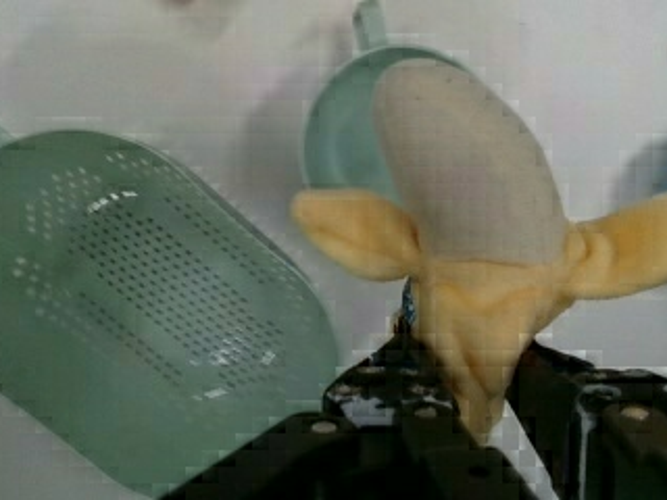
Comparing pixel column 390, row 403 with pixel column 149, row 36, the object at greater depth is pixel column 149, row 36.
